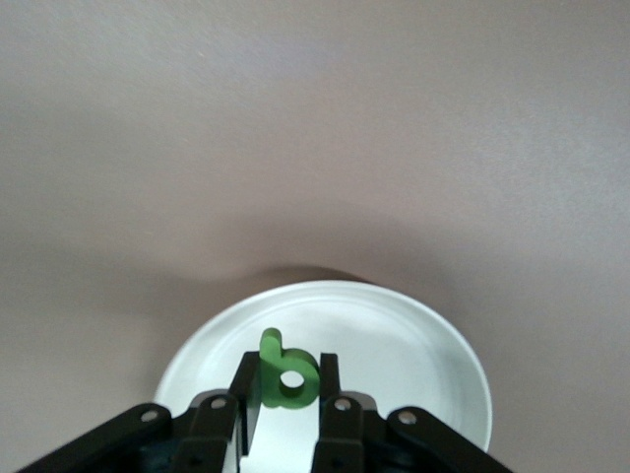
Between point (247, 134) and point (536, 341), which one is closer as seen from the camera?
point (247, 134)

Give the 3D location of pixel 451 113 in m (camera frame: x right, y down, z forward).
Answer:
(0.073, -0.067, 0.206)

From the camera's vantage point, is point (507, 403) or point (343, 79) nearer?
point (343, 79)

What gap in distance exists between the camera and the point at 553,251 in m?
0.229

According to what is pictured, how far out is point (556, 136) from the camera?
0.697 feet

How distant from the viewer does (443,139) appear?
0.209 metres

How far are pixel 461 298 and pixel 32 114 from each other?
258 mm

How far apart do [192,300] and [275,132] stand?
0.352 ft

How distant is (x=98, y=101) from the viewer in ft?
0.636

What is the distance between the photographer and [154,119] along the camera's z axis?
0.198 meters

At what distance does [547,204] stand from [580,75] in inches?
2.80

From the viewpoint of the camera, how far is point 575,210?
0.734 ft

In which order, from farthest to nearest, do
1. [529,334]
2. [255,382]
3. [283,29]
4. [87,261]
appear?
[529,334] > [87,261] > [283,29] > [255,382]

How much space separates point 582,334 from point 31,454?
1.187 feet

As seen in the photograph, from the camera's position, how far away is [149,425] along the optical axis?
0.106 m

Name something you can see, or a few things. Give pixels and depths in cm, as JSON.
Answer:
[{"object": "beige plate", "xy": [413, 346], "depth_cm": 22.9}]

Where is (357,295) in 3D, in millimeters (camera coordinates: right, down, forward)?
(23, 32, 213)

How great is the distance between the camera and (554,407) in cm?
25.6
